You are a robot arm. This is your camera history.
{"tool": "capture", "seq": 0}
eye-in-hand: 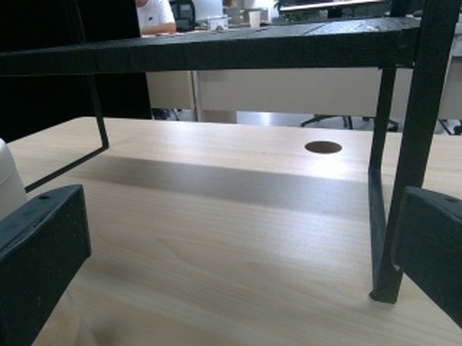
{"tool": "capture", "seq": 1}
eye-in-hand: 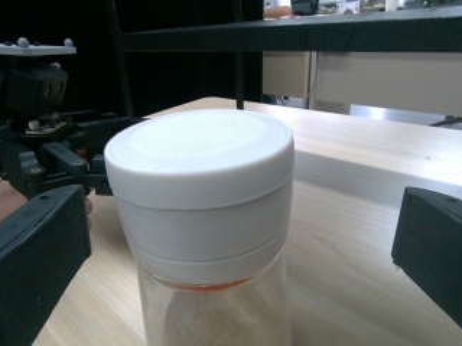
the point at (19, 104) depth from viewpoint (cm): 17
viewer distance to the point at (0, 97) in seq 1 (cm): 16
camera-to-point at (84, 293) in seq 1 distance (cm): 23
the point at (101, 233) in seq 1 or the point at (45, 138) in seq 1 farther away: point at (101, 233) in seq 1
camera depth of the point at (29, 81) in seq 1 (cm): 17
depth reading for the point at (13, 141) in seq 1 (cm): 16
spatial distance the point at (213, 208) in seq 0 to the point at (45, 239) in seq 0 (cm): 41
